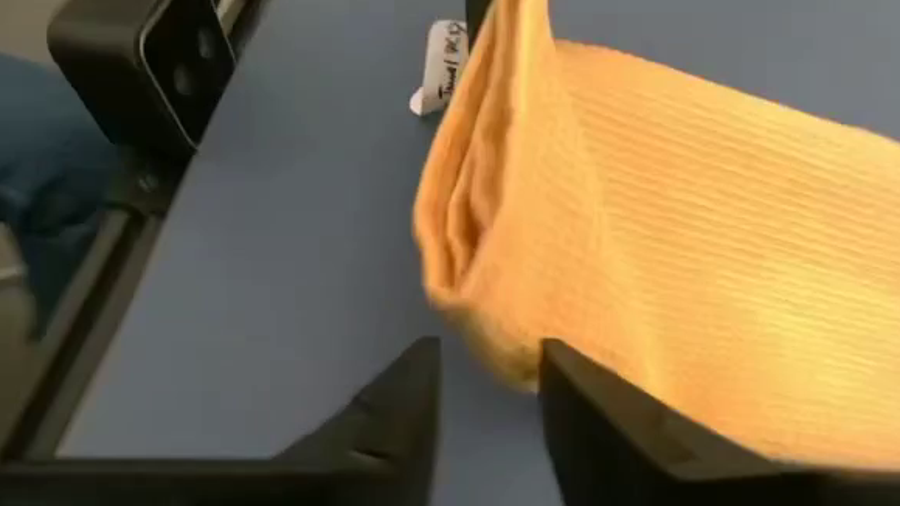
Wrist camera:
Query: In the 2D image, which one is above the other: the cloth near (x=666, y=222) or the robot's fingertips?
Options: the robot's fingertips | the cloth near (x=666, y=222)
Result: the cloth near (x=666, y=222)
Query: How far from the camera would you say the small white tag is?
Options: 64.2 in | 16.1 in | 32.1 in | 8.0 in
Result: 8.0 in
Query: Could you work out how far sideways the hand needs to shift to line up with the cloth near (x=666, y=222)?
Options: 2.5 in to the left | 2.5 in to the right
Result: 2.5 in to the right
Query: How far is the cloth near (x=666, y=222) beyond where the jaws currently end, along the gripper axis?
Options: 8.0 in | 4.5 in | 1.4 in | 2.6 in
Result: 2.6 in
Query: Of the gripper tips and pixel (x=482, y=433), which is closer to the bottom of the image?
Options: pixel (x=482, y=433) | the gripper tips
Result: pixel (x=482, y=433)
